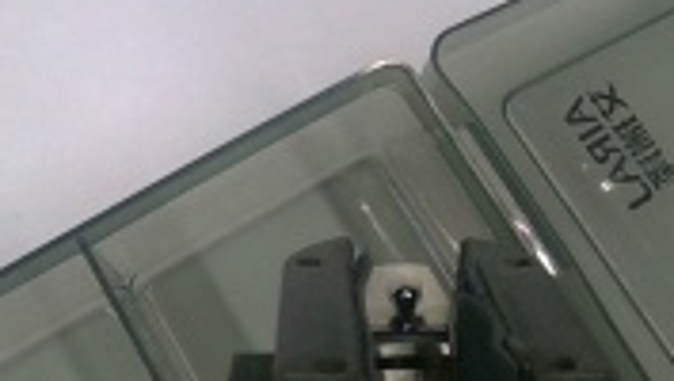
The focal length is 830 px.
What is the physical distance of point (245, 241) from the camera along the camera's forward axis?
180mm

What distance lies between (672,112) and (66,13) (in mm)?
142

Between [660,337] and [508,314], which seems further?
[660,337]

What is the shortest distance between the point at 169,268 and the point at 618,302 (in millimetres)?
98

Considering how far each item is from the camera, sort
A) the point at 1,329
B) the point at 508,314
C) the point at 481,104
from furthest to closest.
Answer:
1. the point at 481,104
2. the point at 1,329
3. the point at 508,314

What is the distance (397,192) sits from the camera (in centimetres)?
18.5

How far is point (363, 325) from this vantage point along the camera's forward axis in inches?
3.54

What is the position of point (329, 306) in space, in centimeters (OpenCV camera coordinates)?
(-0.1, 1.3, 9.0)

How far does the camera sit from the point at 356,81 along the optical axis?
0.634 feet

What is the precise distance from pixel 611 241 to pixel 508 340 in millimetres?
113

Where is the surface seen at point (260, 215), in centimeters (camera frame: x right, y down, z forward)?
(-1.7, 0.6, 18.2)

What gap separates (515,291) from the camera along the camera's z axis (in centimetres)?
9.1

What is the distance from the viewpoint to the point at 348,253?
113 millimetres

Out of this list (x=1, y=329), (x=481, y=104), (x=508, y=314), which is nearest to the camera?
(x=508, y=314)

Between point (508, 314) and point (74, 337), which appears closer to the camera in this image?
point (508, 314)

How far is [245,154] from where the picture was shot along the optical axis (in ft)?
0.608

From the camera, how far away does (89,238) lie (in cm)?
17.6

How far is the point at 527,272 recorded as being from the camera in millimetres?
95

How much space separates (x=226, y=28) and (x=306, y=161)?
0.038m

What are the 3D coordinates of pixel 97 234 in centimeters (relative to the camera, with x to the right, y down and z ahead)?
(-5.2, 1.0, 17.8)

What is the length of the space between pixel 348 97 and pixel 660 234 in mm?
77

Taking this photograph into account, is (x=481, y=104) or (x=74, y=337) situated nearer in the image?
(x=74, y=337)
